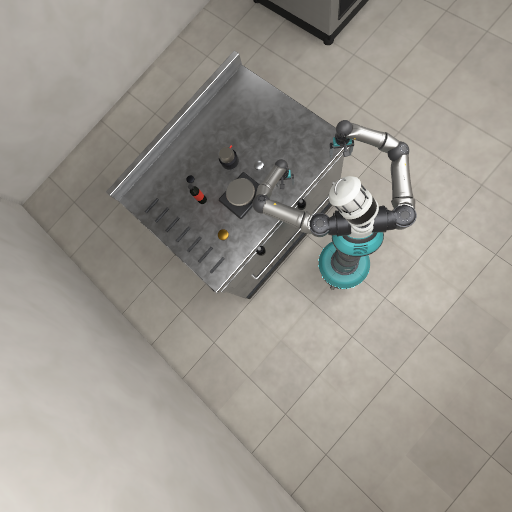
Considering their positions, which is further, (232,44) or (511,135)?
(232,44)

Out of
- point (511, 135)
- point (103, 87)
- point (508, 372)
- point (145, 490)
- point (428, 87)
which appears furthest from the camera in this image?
point (103, 87)

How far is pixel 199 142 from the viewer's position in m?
2.20

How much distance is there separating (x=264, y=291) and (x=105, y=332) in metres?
1.27

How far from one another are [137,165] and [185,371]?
169.9cm

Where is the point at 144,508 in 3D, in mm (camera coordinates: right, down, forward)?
(-481, 1090, 1453)

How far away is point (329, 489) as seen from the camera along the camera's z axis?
2470mm

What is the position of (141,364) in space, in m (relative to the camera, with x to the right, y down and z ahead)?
(-0.854, 0.809, 2.510)

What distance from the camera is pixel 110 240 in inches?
125.91

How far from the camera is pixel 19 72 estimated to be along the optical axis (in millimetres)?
2672

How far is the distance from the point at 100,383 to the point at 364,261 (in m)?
1.85

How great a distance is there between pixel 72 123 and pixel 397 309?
3.43 meters

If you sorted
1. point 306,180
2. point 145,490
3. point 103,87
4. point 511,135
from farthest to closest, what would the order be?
point 103,87 > point 511,135 > point 306,180 > point 145,490

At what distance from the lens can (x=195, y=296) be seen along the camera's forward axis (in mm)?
2941

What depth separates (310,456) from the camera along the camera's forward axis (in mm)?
2535

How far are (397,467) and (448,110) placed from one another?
112.96 inches

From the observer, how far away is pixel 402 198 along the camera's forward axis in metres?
1.44

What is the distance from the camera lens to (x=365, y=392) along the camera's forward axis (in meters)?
2.56

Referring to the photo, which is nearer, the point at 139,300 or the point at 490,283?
the point at 490,283

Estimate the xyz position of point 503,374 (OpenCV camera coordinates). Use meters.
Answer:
(1.780, 0.852, 2.421)

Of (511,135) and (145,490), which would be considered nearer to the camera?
(145,490)

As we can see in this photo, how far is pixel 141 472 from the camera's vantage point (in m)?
1.61

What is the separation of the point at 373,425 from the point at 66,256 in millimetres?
3037
